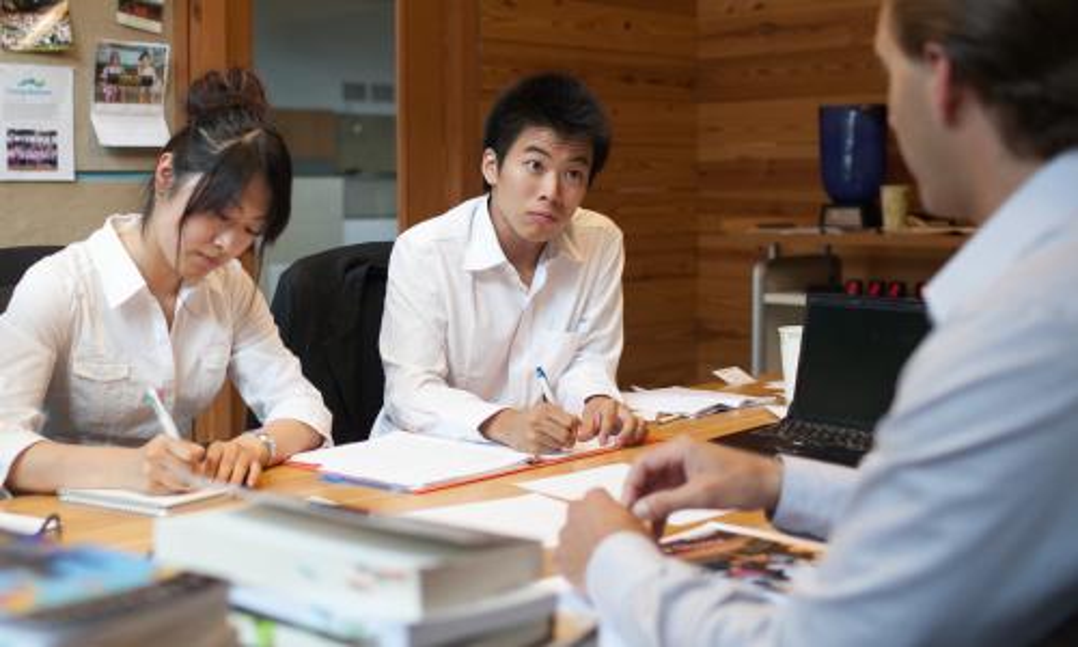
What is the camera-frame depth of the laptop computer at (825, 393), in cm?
207.4
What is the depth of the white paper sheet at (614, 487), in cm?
172.4
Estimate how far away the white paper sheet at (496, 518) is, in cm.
152.7
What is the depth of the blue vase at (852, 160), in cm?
386.9
